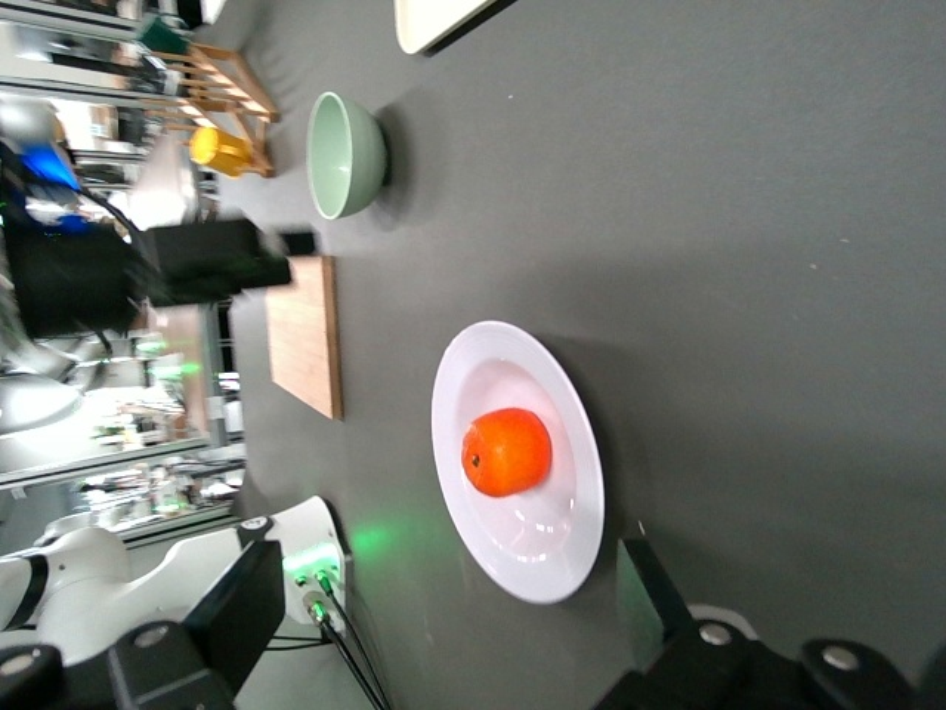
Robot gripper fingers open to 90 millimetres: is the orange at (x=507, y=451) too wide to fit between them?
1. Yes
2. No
2
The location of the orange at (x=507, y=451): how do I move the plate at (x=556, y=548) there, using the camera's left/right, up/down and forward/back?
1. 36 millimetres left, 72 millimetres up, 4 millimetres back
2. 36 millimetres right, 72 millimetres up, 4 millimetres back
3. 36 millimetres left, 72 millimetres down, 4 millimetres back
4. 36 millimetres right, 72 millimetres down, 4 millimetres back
1
